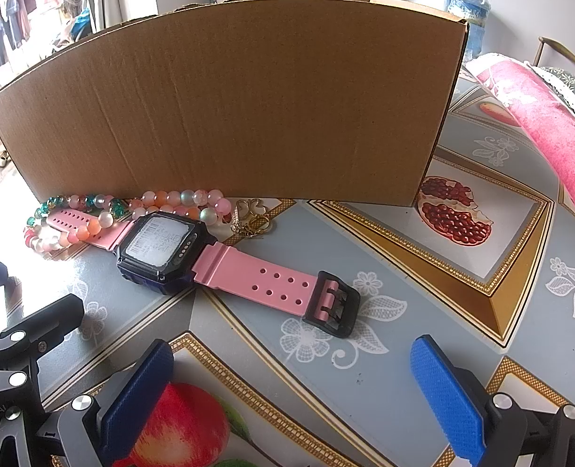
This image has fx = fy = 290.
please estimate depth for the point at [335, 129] 14.9 centimetres
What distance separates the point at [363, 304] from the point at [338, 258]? 3.1 centimetres
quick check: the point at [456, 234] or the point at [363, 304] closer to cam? the point at [363, 304]
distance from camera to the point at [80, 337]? 12.9 centimetres
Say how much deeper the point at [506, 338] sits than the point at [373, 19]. 2.0 centimetres
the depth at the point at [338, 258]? 16.2 centimetres
